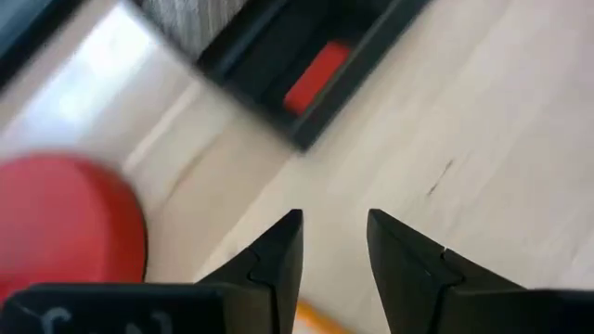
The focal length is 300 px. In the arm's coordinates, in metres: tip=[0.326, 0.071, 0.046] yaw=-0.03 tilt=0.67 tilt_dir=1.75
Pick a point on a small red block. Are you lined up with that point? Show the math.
Small red block: pixel (316, 76)
Going straight down, the gripper lands at: (336, 237)
Error right in the image ≈ -0.009 m
Error up in the image ≈ 0.095 m
Image right, in the arm's axes = (cos(yaw), sin(yaw)) = (cos(-0.03), sin(-0.03)) = (1.000, -0.030)
Image up, in the arm's axes = (-sin(yaw), cos(yaw)) = (0.030, 1.000)
Move = error right * image right + error up * image up = -0.009 * (1.000, -0.030) + 0.095 * (0.030, 1.000) = (-0.006, 0.095) m
New position = tip + move = (0.326, 0.071) + (-0.006, 0.095) = (0.320, 0.166) m
Distance to move = sqrt((-0.006)^2 + 0.095^2) = 0.095 m
Lined up (within 0.02 m)? 0.095 >= 0.02, so no
